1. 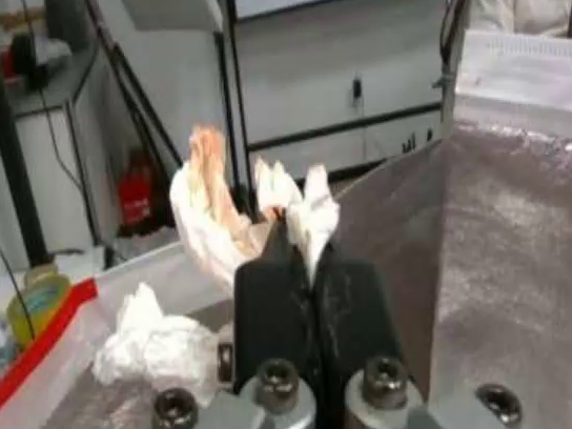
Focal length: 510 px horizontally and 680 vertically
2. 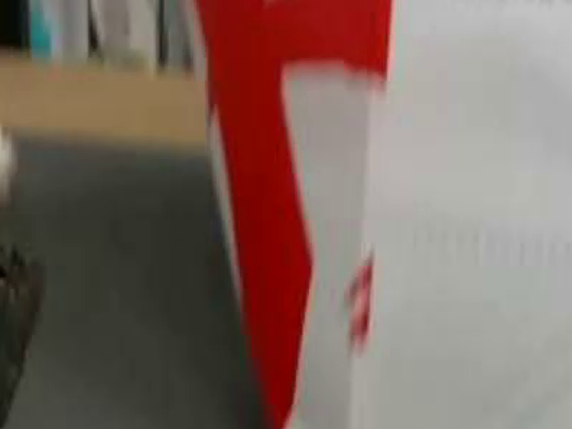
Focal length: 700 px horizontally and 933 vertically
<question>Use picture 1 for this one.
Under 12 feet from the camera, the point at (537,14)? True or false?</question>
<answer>True</answer>
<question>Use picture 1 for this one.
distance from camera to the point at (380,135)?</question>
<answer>About 10.1 feet</answer>
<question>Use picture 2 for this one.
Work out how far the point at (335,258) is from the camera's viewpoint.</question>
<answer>About 0.8 feet</answer>
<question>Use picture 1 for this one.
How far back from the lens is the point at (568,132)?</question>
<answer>About 0.7 feet</answer>
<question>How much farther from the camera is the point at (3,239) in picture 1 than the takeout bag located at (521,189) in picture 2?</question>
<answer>3.5 feet</answer>
